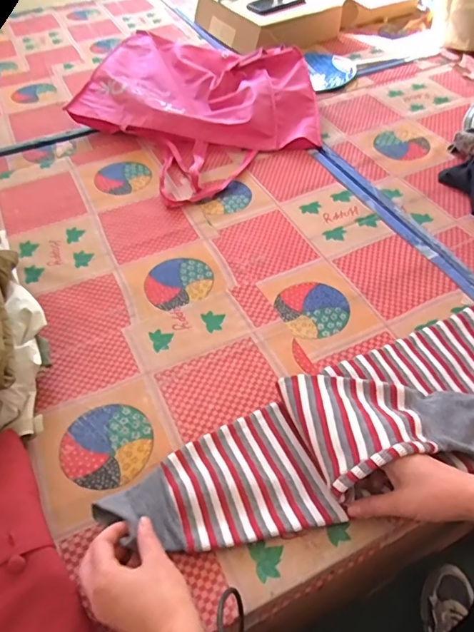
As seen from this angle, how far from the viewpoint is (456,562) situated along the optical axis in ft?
3.03

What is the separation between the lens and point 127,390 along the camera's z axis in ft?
2.09

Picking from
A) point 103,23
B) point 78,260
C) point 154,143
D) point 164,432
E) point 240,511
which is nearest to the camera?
point 240,511

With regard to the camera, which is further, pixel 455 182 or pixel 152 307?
pixel 455 182

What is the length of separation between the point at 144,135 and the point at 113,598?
90.2 centimetres

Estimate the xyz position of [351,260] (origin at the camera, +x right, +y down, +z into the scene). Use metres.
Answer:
(0.190, -0.092, 0.790)

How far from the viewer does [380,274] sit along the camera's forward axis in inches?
29.90

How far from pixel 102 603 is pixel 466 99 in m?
1.26

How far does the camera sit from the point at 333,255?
2.632ft

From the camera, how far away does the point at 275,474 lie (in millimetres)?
540

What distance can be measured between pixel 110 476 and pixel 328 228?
54.9 centimetres

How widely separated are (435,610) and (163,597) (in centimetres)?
69.1

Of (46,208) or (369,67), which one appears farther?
(369,67)

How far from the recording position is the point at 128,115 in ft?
3.38

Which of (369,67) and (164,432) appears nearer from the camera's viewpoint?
(164,432)

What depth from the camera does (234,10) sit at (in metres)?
1.40

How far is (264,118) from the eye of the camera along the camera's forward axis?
1019 mm

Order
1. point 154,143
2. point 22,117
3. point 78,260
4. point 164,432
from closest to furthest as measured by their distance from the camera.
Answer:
point 164,432, point 78,260, point 154,143, point 22,117

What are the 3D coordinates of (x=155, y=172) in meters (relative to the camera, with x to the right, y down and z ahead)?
(-0.170, -0.299, 0.988)

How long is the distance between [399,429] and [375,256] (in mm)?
372

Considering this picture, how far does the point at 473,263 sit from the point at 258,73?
2.291 feet

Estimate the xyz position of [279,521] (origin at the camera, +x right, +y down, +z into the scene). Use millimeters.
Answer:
(45, 219, 506)

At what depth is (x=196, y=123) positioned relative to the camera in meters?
1.00
